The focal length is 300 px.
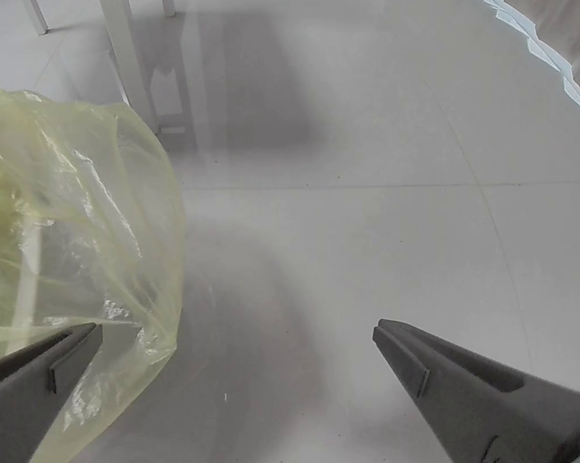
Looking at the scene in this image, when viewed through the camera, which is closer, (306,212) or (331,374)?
(331,374)

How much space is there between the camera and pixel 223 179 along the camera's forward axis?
384 millimetres

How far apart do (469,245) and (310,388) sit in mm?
292

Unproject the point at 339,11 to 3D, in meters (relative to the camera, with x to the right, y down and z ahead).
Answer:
(0.144, -0.536, 0.620)

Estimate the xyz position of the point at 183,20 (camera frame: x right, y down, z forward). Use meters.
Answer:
(-0.223, -0.464, 0.521)

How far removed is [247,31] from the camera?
0.530 metres

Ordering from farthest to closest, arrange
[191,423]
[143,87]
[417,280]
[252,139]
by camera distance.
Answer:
[252,139], [417,280], [143,87], [191,423]

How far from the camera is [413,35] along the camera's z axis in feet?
2.062

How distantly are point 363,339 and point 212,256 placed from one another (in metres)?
0.199

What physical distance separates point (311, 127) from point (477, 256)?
312 millimetres

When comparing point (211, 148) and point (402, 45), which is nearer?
point (211, 148)

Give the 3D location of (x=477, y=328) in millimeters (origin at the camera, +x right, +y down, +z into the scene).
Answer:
(247, 132, 364)

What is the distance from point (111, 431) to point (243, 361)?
0.538 feet

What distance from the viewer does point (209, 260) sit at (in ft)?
1.119

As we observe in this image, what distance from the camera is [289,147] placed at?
16.63 inches

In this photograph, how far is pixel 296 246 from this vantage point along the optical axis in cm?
36.7

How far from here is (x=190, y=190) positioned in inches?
14.60

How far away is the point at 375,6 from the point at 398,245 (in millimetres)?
690

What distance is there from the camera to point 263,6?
0.584 m

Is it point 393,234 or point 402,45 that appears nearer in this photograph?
point 393,234

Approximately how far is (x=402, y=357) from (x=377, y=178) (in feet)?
1.201

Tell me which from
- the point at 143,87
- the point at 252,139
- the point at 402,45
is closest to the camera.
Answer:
the point at 143,87

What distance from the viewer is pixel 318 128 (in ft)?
1.463
